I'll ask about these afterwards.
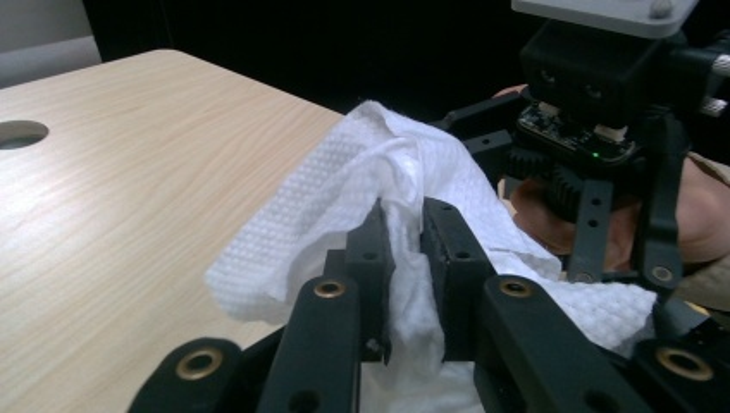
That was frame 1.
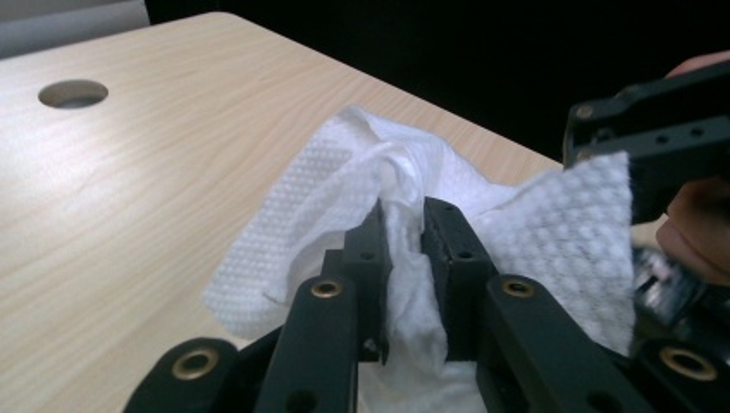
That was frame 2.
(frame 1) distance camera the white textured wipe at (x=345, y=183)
10.9 centimeters
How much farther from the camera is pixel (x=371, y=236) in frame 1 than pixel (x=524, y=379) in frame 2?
3.3 centimeters
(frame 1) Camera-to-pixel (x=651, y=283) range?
11.7 centimeters
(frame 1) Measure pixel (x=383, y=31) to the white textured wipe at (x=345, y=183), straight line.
78.9 centimeters
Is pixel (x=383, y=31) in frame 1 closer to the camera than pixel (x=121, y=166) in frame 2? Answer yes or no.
No
